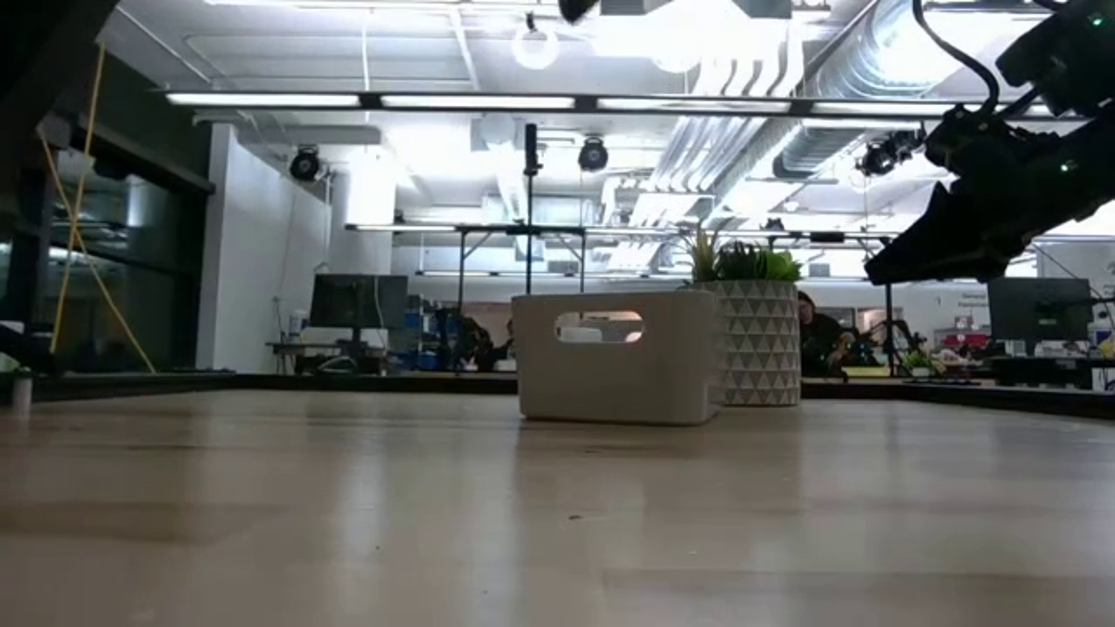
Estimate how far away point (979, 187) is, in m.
0.357
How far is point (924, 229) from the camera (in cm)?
42.6
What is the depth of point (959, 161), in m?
0.366
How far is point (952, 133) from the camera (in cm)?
42.7
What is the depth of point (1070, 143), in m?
0.390
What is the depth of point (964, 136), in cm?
41.8
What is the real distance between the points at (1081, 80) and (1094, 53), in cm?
1.7
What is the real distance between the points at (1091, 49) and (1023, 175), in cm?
11.7
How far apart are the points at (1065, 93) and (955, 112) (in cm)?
6.4
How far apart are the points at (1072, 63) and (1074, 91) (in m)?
0.018
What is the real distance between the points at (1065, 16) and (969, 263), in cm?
17.5
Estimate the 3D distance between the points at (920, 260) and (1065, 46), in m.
0.164
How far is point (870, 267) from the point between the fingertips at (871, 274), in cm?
1.9
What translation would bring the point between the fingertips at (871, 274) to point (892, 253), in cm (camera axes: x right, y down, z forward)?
0.1, -1.4, -2.8
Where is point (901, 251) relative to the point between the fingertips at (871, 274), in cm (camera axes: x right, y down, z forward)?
0.5, -1.5, -3.2
